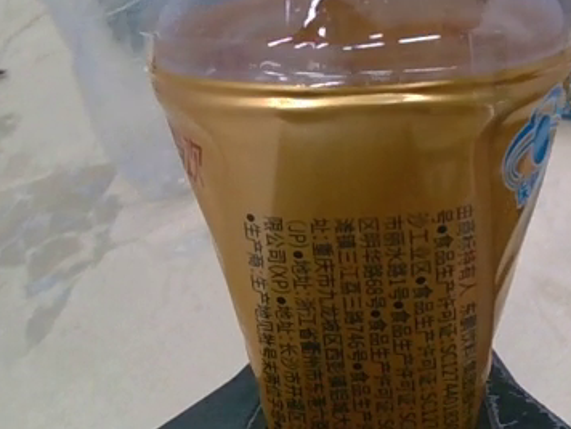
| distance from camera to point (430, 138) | 73 millimetres |
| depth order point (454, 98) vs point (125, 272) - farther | point (125, 272) |
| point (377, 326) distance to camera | 82 millimetres |
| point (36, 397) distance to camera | 340 millimetres |
